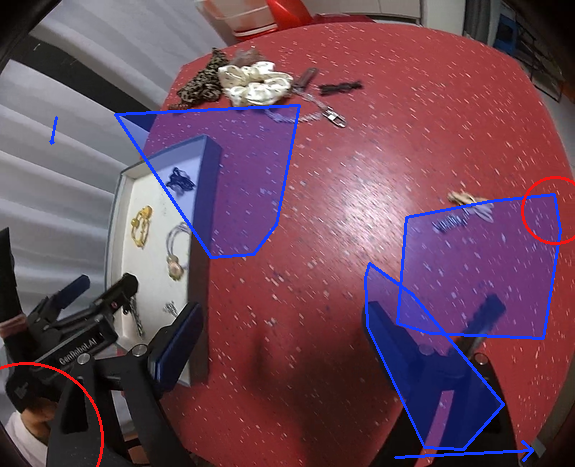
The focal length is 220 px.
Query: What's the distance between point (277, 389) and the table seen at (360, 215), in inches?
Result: 7.4 inches
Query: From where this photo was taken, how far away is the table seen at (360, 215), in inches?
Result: 7.4 inches
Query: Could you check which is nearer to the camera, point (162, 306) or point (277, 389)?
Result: point (277, 389)
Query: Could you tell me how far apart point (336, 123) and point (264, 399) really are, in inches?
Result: 12.0 inches
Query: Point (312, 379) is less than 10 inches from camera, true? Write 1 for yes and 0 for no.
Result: 1
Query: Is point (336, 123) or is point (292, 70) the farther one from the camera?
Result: point (292, 70)
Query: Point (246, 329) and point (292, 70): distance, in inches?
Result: 13.4 inches
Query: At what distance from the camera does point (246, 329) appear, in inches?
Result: 8.3 inches
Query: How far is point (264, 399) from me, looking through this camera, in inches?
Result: 7.6 inches
